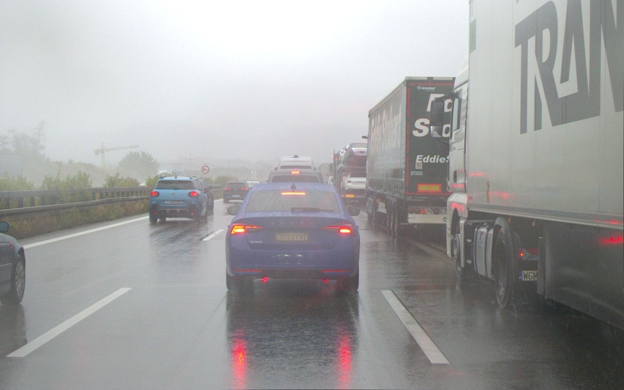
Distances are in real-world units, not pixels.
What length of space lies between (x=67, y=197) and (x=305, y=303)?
22.1 metres

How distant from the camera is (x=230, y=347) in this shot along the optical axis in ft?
44.3

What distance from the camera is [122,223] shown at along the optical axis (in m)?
35.9

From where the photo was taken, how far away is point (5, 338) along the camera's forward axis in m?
9.70

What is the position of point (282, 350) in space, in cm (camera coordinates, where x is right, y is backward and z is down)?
(-34, -1370, 195)

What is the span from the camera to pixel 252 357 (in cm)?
1363

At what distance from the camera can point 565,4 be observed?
996 centimetres

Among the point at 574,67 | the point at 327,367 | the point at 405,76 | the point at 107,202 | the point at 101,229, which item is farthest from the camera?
the point at 107,202

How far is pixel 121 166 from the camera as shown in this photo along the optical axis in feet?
121

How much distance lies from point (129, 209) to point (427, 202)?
1828 centimetres

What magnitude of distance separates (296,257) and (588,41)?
5630mm

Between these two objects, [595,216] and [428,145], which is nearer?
[595,216]

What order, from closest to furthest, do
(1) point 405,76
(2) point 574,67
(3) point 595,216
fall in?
1. (3) point 595,216
2. (2) point 574,67
3. (1) point 405,76

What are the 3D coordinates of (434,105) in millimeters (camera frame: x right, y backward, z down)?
(2934, -26334, -2008)

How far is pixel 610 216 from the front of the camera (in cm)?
837

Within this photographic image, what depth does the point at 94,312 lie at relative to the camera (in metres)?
12.4

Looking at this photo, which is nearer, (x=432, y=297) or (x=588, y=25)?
(x=588, y=25)

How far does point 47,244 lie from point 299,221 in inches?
497

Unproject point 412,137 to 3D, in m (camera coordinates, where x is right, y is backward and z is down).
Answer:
(2.43, -26.34, -1.25)

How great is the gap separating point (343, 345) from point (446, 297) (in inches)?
511

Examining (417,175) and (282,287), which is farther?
(417,175)

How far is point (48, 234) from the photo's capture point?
2936cm

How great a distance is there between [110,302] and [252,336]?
1786 millimetres
